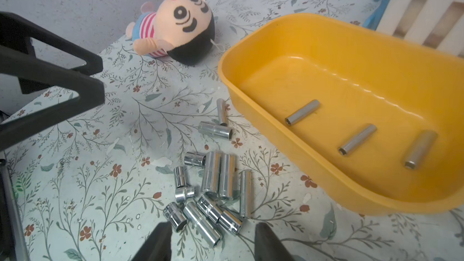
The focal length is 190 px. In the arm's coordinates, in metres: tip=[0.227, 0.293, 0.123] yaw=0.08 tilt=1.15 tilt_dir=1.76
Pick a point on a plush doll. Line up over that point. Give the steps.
Plush doll: pixel (174, 32)
Going straight down, the gripper lands at: (239, 259)
Error right in the picture ≈ -0.071 m
Error up in the picture ≈ 0.287 m
Picture right, in the arm's axes = (cos(yaw), sin(yaw)) = (cos(0.08), sin(0.08)) = (0.997, 0.080)
Picture up, in the arm's axes = (-sin(yaw), cos(yaw)) = (-0.080, 0.997)
Move = error right · picture right + error up · picture up = -0.071 · (0.997, 0.080) + 0.287 · (-0.080, 0.997) = (-0.094, 0.280) m
Goal = tip + move = (0.227, 0.293) + (-0.094, 0.280) = (0.133, 0.573) m
Distance to move = √((-0.094)² + 0.280²) = 0.295 m
Lined up already (within 0.02 m)? 0.295 ≥ 0.02, so no
